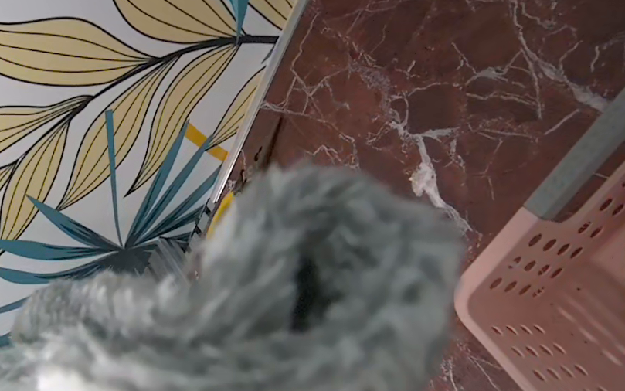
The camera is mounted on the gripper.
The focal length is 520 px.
The red marble worktop at column 433, row 22 lies at a distance from point column 389, row 172 of about 11.4 centimetres.
Of the pink perforated basket at column 568, row 341 and the red marble worktop at column 433, row 22, the more remote from the camera is the red marble worktop.
Seen from the camera, point column 389, row 172 lies at a depth of 49.2 centimetres.
Of point column 246, row 172 and point column 405, row 161, the one with the larger depth is point column 246, row 172.
Between point column 114, row 159 and point column 60, row 4, the object deeper in the scene is point column 114, row 159.
